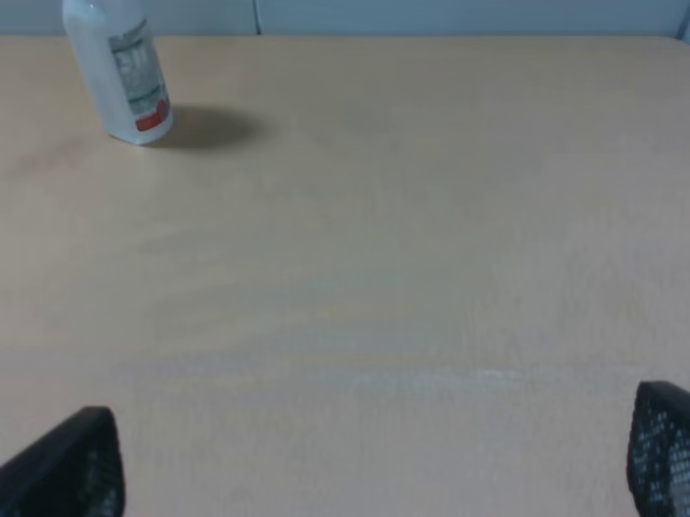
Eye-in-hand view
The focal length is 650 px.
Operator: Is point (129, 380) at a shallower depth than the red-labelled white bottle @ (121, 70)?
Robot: yes
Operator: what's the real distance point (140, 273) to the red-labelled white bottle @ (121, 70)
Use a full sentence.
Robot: Taking depth into account, point (140, 273) and the red-labelled white bottle @ (121, 70) are 15.2 cm apart.
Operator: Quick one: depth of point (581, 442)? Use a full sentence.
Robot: From where the picture was taken, point (581, 442) is about 36.7 cm away.
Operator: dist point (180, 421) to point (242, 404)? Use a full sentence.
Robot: The segment joining point (180, 421) and point (242, 404) has a length of 3.5 cm.
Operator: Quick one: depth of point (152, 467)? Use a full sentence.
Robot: Point (152, 467) appears at a camera distance of 35.6 cm.
